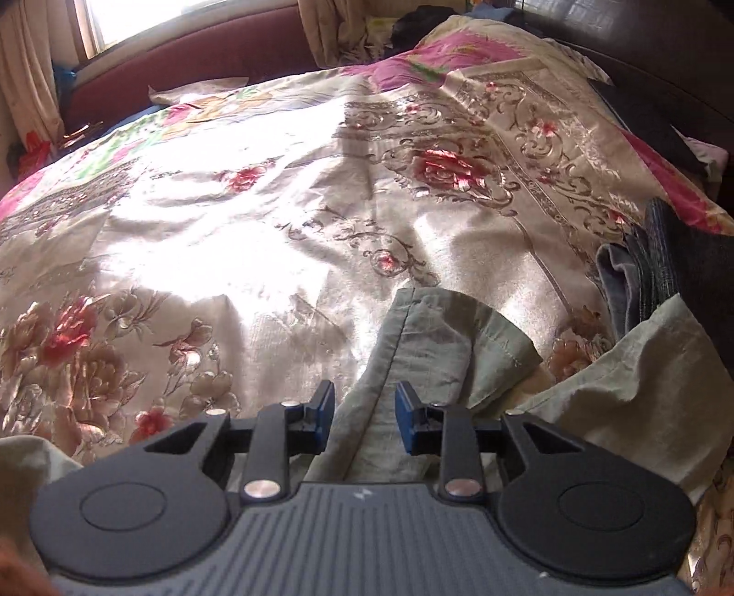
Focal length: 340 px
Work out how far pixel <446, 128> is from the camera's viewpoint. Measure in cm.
43.8cm.
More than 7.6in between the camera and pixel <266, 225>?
Yes.
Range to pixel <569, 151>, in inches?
13.9in.
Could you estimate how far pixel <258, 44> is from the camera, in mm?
1365mm.
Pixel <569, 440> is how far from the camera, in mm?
68mm.
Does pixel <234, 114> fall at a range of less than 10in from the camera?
No.
